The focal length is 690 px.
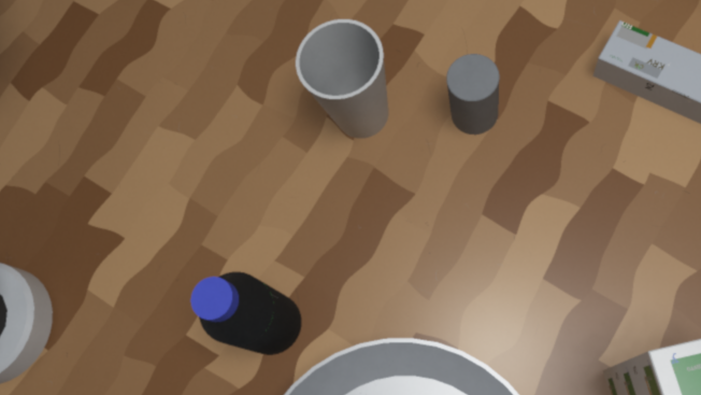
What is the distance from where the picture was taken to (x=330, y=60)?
2.016 feet

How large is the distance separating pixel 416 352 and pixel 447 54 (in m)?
0.289

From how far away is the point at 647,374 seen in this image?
0.405m

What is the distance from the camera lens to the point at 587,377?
555 millimetres

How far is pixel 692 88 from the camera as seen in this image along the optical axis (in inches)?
22.59

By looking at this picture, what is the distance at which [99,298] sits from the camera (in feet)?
2.164

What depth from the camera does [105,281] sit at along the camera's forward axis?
664 mm

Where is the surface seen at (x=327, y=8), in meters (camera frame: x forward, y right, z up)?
(0.708, -0.023, 0.192)

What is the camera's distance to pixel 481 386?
21.50 inches

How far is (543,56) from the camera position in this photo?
0.647 meters

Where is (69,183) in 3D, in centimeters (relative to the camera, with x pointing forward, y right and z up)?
(70.3, -27.6, 1.4)

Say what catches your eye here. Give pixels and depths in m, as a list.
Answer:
- cylinder (473, 93): 0.571 m
- bottle (246, 313): 0.508 m

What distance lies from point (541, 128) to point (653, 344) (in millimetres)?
211
